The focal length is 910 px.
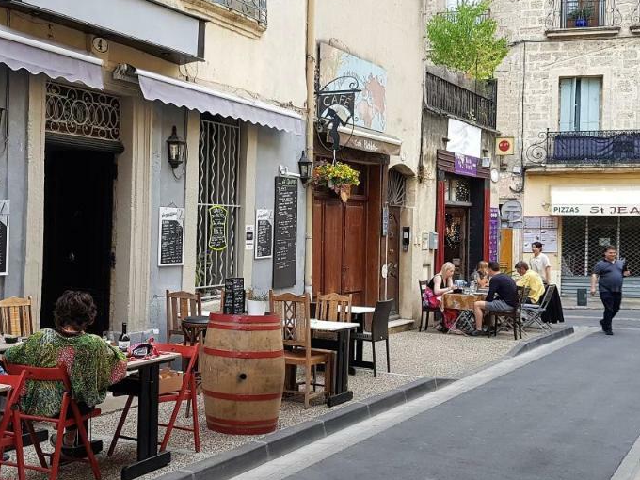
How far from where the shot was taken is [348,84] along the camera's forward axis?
1363 centimetres

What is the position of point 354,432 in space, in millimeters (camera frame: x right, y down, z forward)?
(303, 1727, 8213)

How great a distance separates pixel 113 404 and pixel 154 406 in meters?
2.34

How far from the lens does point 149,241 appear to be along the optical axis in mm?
9376

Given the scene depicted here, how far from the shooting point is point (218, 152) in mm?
10877

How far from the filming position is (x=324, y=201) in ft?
46.5

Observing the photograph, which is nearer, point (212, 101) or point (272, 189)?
point (212, 101)

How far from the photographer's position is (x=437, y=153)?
17883 mm

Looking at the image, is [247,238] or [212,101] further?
[247,238]

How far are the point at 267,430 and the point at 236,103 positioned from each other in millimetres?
4103

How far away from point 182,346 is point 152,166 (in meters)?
3.05

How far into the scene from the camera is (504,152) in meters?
20.4

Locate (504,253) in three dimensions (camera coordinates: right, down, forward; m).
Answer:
(5.73, 0.43, 28.93)

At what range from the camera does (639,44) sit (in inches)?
1123

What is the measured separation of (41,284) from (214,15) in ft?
12.3

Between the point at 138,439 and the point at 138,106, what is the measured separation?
4.08 m

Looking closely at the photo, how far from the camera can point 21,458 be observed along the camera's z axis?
5.07 metres

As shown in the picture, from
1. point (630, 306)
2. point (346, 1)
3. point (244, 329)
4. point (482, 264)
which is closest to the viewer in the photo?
point (244, 329)

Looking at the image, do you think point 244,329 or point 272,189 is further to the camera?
point 272,189

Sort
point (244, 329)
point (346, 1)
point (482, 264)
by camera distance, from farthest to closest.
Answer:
point (482, 264), point (346, 1), point (244, 329)

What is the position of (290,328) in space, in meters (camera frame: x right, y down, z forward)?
(-0.30, 0.88, 9.07)

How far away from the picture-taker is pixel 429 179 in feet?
57.6

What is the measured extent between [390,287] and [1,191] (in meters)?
9.85
